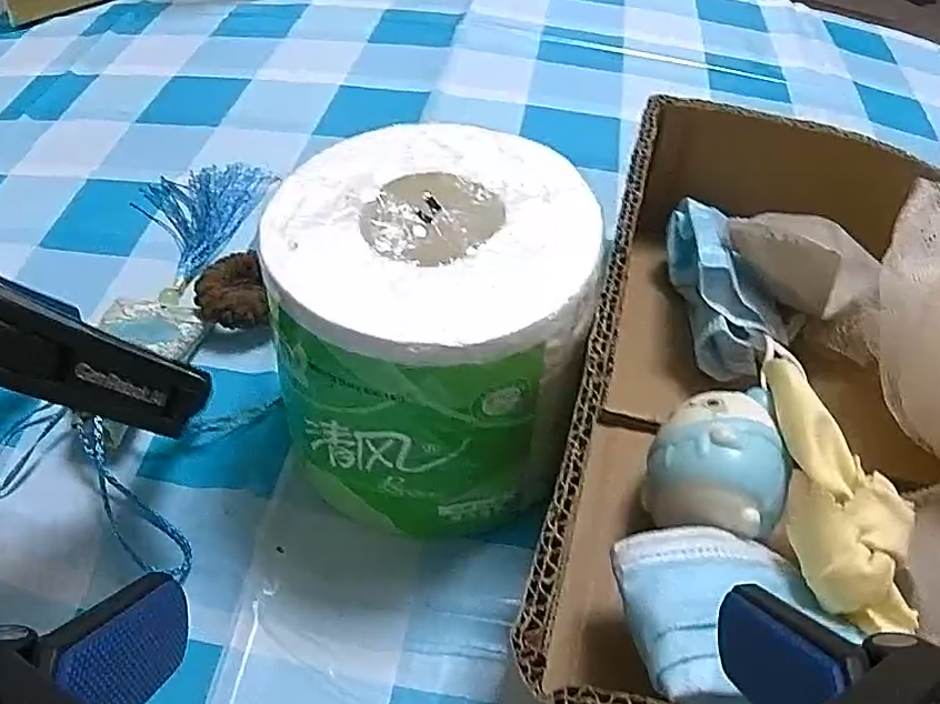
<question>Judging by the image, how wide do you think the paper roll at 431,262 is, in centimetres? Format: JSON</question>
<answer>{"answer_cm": 8.6}</answer>
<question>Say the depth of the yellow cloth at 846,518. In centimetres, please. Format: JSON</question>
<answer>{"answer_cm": 21.1}</answer>
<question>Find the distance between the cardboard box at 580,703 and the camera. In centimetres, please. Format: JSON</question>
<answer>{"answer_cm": 17.3}</answer>
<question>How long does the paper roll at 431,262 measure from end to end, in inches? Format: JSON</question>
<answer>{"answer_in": 5.2}</answer>
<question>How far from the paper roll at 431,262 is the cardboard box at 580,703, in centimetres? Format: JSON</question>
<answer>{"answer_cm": 11.9}</answer>
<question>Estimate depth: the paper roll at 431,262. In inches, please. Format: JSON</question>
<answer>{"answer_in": 8.6}</answer>
